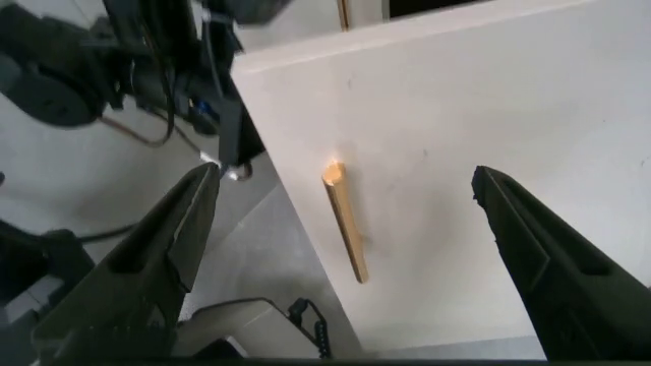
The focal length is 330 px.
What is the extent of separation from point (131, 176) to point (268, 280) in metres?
0.441

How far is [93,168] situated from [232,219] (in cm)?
41.5

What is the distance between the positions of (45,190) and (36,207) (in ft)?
0.122

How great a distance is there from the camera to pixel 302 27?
54.9 centimetres

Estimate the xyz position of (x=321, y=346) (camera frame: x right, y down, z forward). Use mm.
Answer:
(-5, 290, 583)

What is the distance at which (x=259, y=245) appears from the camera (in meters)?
1.000

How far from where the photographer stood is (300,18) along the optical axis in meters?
0.527

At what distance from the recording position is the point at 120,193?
2.364ft

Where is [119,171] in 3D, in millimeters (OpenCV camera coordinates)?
(-435, -21, 698)

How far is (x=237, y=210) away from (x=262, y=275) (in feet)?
0.677

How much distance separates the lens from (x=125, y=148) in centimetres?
68.8

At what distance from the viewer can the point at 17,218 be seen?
0.608 m

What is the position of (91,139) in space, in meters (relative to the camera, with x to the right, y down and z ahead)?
(-0.449, -0.080, 0.632)

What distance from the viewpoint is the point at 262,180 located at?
1027mm

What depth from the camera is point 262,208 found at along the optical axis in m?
1.069

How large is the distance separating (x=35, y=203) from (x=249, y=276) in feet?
1.706

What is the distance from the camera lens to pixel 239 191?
0.976 m
